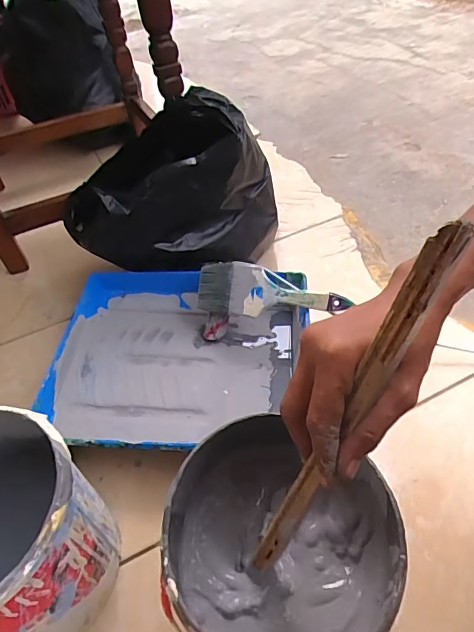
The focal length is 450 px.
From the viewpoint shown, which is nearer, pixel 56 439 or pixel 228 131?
pixel 56 439

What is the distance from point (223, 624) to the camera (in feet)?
1.149

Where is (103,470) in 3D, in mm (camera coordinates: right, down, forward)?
(-166, 192, 559)

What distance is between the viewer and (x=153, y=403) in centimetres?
59.4

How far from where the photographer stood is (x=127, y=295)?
725 millimetres

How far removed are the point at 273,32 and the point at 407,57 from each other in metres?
0.715

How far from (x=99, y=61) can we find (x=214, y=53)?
1237 mm

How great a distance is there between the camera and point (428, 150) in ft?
4.395

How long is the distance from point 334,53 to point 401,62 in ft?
1.005

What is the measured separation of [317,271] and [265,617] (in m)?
0.570

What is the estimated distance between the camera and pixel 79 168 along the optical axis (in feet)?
3.564

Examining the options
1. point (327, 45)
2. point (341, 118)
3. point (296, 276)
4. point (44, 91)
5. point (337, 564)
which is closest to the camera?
point (337, 564)

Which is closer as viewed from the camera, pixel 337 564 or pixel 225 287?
pixel 337 564

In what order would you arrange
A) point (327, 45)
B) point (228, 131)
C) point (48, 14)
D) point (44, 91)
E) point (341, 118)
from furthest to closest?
point (327, 45) > point (341, 118) > point (44, 91) > point (48, 14) > point (228, 131)

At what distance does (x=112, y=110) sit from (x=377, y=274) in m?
0.696

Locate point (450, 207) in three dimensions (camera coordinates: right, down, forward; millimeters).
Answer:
(540, -274, 1132)

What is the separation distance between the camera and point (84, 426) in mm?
573

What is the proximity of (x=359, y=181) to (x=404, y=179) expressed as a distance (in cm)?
11.8

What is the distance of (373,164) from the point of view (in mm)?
1310

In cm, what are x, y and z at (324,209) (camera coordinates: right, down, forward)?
(18.1, -22.0, 92.3)

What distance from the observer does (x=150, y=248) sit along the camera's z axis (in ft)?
2.211

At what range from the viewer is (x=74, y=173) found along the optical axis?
1.087m

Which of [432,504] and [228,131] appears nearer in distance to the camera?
[432,504]
